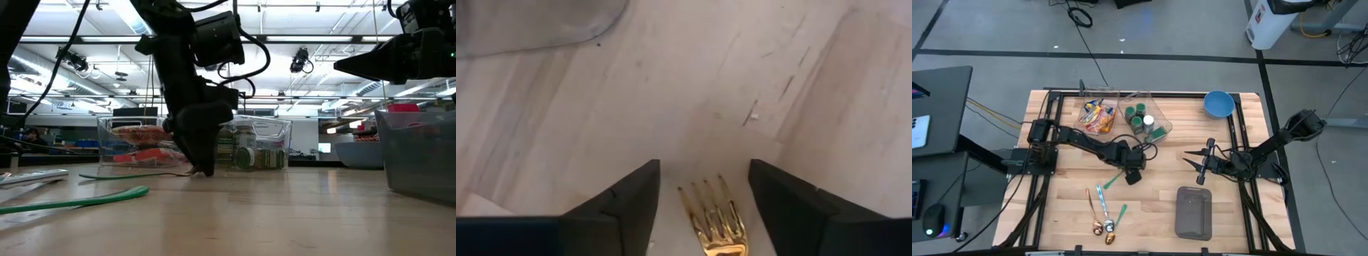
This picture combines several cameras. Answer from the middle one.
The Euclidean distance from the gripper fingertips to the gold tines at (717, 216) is 2.1 centimetres.
